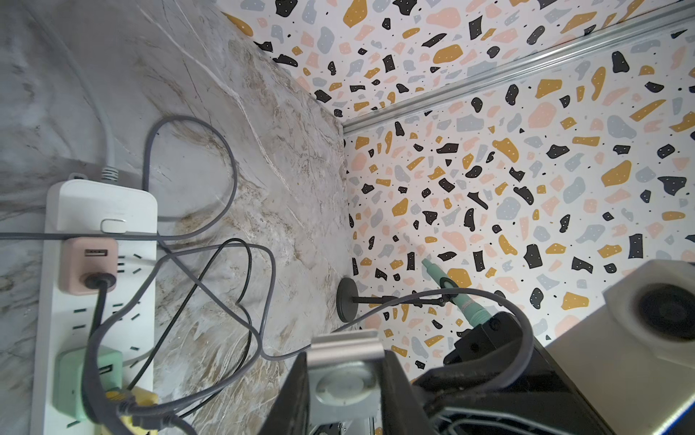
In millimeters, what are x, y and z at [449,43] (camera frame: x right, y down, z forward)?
(229, -370, 527)

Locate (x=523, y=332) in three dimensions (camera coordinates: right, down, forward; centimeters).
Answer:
(10.9, 6.0, 14.6)

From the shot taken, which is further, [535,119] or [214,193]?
[535,119]

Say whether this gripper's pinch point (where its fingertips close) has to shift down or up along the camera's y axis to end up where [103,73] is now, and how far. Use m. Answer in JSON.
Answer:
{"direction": "up", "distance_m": 0.202}

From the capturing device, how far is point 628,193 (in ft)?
1.860

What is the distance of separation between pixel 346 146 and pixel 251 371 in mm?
681

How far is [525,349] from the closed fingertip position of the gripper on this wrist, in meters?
0.106

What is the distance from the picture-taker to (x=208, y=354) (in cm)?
33.0

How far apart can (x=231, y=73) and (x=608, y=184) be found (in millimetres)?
851

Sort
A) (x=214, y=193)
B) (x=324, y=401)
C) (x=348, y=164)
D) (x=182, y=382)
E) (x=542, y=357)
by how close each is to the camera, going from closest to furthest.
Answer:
(x=324, y=401) < (x=542, y=357) < (x=182, y=382) < (x=214, y=193) < (x=348, y=164)

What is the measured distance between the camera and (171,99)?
0.319 meters

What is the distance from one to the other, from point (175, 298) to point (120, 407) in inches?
5.97

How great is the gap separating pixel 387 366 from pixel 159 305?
31.2 cm

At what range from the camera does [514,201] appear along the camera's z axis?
2.148 ft

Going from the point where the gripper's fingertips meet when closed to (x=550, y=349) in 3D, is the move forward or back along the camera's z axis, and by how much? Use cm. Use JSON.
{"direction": "forward", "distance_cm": 4.2}

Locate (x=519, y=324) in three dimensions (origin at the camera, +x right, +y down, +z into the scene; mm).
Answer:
(113, 58, 156)

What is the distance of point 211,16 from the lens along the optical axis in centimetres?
38.4

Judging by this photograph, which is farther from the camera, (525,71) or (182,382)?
(525,71)

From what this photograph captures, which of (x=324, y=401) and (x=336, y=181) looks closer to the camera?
(x=324, y=401)

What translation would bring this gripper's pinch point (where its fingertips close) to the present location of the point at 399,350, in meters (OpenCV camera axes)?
(0.176, 0.314, 0.670)

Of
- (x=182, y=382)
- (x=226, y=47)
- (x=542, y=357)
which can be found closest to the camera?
(x=542, y=357)

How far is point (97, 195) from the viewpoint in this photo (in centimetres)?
22.4

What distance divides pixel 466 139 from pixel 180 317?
764 millimetres

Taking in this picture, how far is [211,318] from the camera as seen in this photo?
0.339 meters

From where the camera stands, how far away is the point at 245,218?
407mm

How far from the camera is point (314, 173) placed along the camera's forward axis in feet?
2.000
